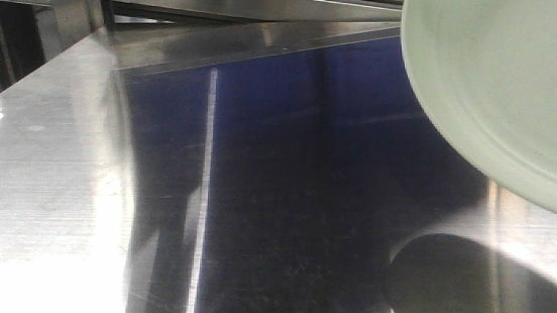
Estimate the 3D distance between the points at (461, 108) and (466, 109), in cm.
0.3
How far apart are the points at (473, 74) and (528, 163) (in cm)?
5.9
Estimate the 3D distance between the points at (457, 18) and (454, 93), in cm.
5.2
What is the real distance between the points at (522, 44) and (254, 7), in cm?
46.4
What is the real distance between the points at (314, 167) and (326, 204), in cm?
4.7
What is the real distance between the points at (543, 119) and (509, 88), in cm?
2.5
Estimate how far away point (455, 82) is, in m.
0.277
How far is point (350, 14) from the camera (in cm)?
68.8
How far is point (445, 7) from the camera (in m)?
0.300
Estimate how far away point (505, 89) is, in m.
0.266
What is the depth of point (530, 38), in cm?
27.5
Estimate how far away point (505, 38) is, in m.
0.281
